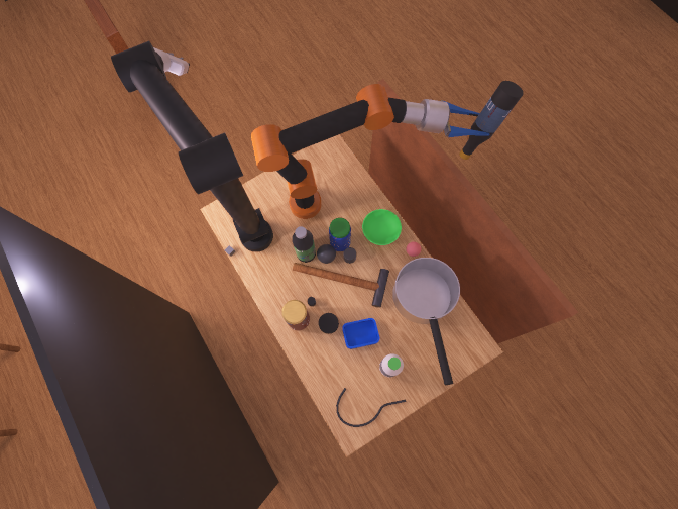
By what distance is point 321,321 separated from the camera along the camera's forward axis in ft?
4.250

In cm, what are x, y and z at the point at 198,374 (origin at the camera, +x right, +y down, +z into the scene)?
(-53.4, 45.4, 170.3)

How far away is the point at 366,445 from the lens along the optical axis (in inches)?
78.45

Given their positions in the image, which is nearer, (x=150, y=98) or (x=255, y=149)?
(x=150, y=98)

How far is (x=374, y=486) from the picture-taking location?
194.5 centimetres

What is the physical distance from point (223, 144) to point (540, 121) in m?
2.189

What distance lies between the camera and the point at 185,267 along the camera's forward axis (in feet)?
7.364

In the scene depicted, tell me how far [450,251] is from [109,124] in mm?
2016

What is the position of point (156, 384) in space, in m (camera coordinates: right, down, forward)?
(-0.506, 0.360, 1.240)

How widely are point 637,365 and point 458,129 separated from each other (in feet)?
5.130

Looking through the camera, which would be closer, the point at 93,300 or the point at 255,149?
the point at 255,149

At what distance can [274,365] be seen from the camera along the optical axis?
82.59 inches

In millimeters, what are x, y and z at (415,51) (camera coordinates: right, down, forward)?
(424, -1143, 2614)

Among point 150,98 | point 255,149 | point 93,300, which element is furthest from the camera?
point 93,300

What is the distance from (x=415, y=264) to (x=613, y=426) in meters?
1.368

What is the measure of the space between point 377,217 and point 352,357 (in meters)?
0.421

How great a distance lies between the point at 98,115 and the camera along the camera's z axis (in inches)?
99.29

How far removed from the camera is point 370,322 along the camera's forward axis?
1308 mm

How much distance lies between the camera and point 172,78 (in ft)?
8.497

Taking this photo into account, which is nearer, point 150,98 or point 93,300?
point 150,98

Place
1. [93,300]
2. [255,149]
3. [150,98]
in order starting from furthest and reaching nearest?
[93,300], [255,149], [150,98]

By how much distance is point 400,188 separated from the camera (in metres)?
1.772

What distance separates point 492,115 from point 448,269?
1.335 feet
